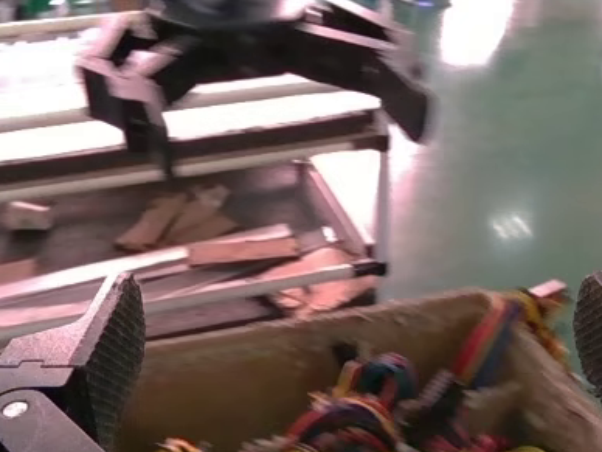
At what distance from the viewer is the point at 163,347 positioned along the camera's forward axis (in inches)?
17.34

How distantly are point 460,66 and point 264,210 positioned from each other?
2.850 meters

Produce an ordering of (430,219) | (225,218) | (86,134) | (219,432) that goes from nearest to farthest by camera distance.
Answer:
(219,432) < (86,134) < (225,218) < (430,219)

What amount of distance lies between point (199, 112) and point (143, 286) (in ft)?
1.312

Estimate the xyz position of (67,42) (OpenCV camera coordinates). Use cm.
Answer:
(-52.1, -40.7, 153.3)

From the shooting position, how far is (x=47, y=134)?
1152 millimetres

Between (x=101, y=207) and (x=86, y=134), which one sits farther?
(x=101, y=207)

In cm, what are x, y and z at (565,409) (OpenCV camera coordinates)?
(15.6, 10.8, 39.2)

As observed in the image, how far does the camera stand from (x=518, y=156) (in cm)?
297.1

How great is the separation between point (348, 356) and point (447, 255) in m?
1.884

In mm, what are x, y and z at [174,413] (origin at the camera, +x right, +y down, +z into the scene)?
(-87, 129, 460)

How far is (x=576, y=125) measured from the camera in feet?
10.638

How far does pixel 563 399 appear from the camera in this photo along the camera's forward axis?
0.395 m

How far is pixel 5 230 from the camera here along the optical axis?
1.638 m

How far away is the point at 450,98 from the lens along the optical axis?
3645 millimetres

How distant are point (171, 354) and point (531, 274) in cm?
192.2

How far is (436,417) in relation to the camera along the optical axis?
40.6 cm

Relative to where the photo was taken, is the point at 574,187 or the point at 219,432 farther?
the point at 574,187

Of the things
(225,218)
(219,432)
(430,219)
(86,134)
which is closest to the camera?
(219,432)

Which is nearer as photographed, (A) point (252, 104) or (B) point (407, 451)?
(B) point (407, 451)

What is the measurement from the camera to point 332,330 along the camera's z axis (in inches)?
18.33

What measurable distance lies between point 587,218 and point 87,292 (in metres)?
1.846

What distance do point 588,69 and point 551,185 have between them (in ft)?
5.336
